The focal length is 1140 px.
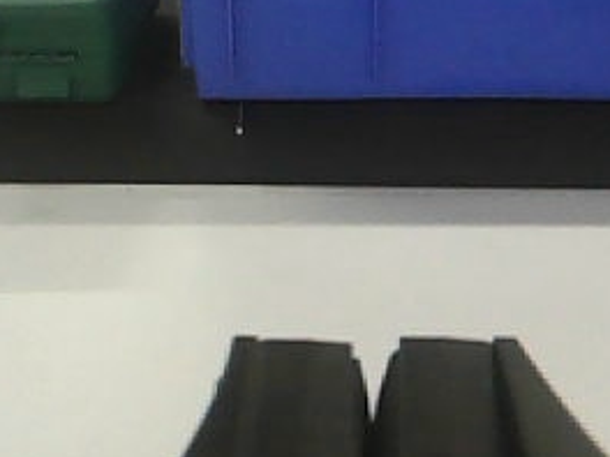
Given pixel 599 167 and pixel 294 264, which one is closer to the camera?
pixel 294 264

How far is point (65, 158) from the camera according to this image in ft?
2.560

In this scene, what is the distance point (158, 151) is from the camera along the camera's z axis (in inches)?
30.63

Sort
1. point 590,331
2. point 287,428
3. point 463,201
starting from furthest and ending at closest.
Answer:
point 463,201 > point 590,331 > point 287,428

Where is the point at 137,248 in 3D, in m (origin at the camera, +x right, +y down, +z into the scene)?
(-0.098, 0.011, 0.686)

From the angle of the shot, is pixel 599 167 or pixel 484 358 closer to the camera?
pixel 484 358

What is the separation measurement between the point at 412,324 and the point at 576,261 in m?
0.120

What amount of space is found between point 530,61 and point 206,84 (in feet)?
0.739

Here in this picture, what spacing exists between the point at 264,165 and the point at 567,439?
0.673 metres

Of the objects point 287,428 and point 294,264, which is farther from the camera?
point 294,264

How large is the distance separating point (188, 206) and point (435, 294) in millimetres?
189

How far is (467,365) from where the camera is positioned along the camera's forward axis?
0.370ft

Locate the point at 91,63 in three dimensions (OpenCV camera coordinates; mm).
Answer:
(-146, -113, 786)

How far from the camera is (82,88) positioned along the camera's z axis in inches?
31.23

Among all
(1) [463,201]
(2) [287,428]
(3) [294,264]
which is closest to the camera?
(2) [287,428]

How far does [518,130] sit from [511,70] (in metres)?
0.043

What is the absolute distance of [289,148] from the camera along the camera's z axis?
77.3 cm

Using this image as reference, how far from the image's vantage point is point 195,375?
0.560 meters

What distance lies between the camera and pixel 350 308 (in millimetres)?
618

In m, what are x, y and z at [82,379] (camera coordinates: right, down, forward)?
(-0.105, 0.071, 0.560)

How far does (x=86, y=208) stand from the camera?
0.737 m

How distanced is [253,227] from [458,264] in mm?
132

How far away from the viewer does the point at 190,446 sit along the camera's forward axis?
10.8 centimetres
